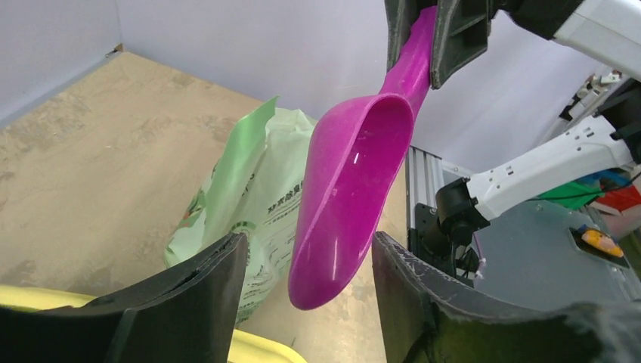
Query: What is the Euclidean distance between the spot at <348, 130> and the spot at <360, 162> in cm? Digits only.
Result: 4.0
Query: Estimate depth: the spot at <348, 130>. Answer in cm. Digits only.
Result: 14.5
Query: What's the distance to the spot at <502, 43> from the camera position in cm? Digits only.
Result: 63.8
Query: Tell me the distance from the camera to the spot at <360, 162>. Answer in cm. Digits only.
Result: 18.3
